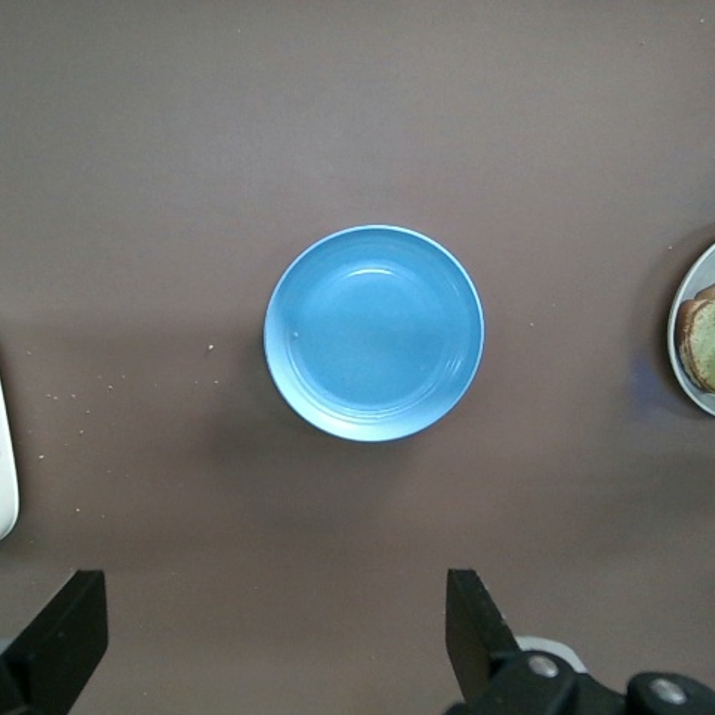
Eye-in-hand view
**How far do I shift left or right to line up with the blue plate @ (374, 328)?
1) right 65 mm
2) left 65 mm**
1) right 65 mm

**After a 800 mm push forward along its pointing axis, is the end effector still shy of the blue plate?
1) Yes
2) No**
2) No

**Say whether I should move up or down, in my camera's view, to point at the blue plate.
1) up
2) down**
1) up

